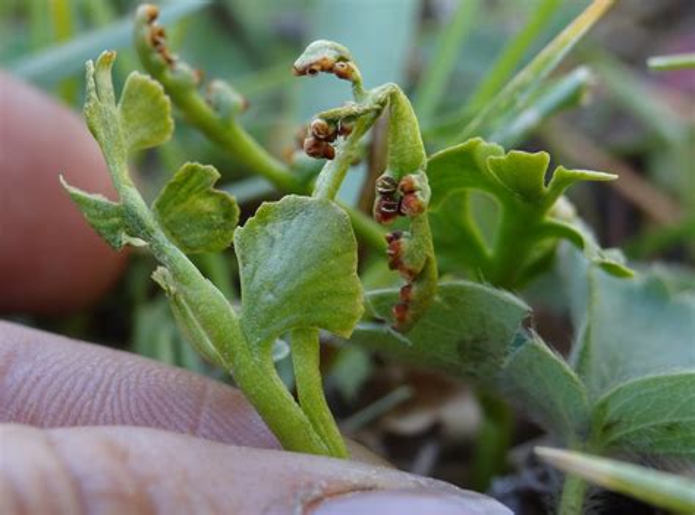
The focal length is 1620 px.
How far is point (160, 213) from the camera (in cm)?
12.7
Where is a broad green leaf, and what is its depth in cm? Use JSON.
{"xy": [516, 212], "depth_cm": 13.8}
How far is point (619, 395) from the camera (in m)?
0.13
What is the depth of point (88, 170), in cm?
20.4
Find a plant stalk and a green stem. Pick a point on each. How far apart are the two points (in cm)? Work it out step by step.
Plant stalk: at (314, 389), depth ~ 12.2 cm
Green stem: at (220, 329), depth ~ 12.1 cm
Difference in the image plane ~ 0.8 cm
Depth difference = 12.2 - 12.1 = 0.1 cm
Distance = sqrt(difference in the image plane**2 + depth difference**2) = sqrt(0.8**2 + 0.1**2) = 0.8 cm
